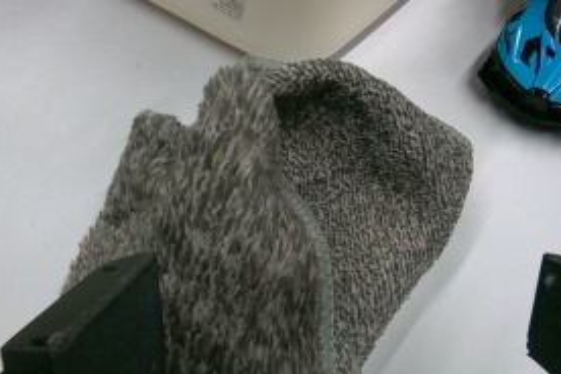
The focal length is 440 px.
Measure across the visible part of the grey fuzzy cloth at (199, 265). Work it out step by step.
Actual span ≈ 10.8 cm
Opposite edges: (97, 221), (375, 342)
Span in the image = √((375 − 97)² + (342 − 221)²) = 303 px
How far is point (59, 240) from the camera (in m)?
0.179
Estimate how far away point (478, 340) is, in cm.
16.5
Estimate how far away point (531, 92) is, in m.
0.211
